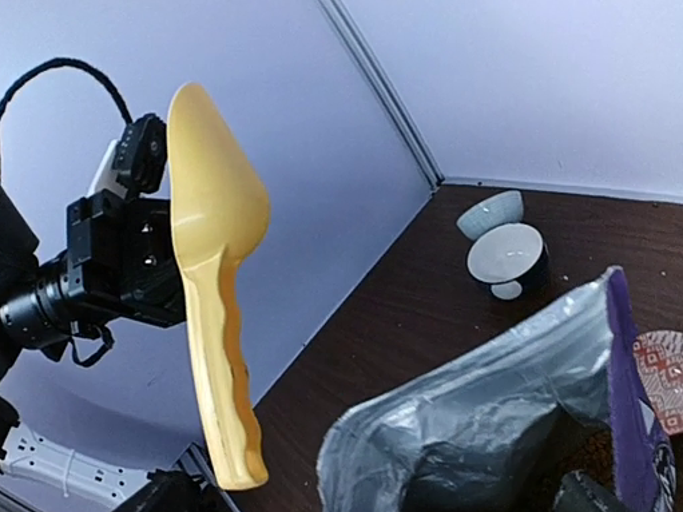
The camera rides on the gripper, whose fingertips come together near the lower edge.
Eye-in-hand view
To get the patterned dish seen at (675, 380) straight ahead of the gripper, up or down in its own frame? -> down
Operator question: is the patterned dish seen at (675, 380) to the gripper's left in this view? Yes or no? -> no
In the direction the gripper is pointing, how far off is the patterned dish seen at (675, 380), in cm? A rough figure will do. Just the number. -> 24
